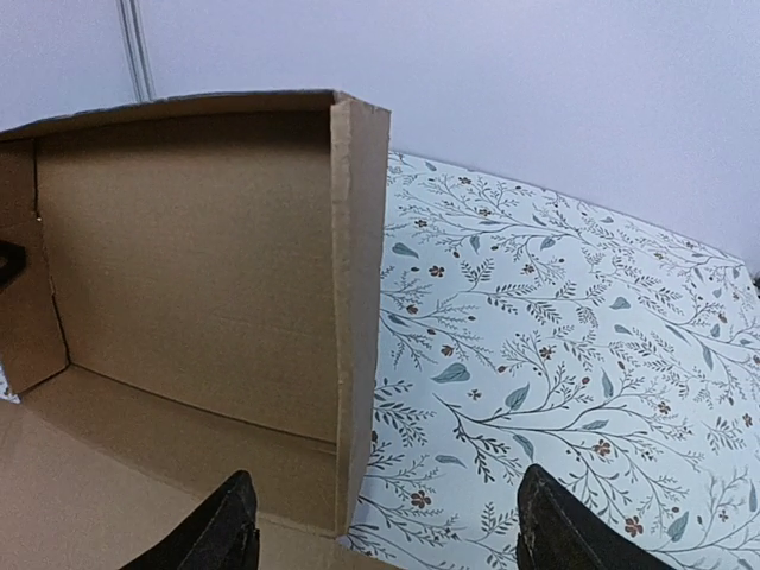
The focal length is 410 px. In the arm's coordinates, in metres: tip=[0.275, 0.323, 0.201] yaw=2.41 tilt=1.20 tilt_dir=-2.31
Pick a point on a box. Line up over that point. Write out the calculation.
Box: at (188, 320)
Going straight down, the gripper lands at: (378, 558)
Offset right in the picture ~ -0.110 m
Offset up in the picture ~ 0.109 m
Picture right, in the arm's axes = (cos(yaw), sin(yaw)) = (cos(2.41), sin(2.41)) = (-0.744, 0.668)
Picture up, in the arm's axes = (-sin(yaw), cos(yaw)) = (-0.668, -0.744)
Move = offset right * picture right + offset up * picture up = -0.110 * (-0.744, 0.668) + 0.109 * (-0.668, -0.744) = (0.009, -0.155) m
Goal = tip + move = (0.275, 0.323) + (0.009, -0.155) = (0.284, 0.168) m
Distance to move = sqrt(0.009**2 + (-0.155)**2) = 0.155 m
Lined up before the move (within 0.02 m)? 0.155 >= 0.02, so no
